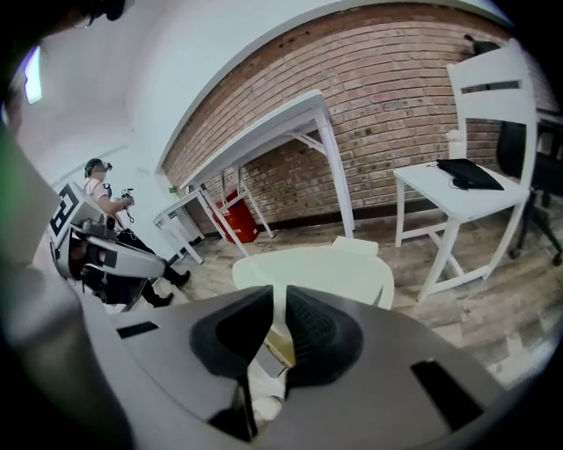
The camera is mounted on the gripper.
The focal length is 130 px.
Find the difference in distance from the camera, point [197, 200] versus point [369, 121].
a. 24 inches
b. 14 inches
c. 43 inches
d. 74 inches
c
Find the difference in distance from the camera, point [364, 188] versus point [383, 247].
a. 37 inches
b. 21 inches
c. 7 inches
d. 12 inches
c
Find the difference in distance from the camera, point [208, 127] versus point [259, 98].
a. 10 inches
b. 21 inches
a
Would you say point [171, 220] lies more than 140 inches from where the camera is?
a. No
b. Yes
a
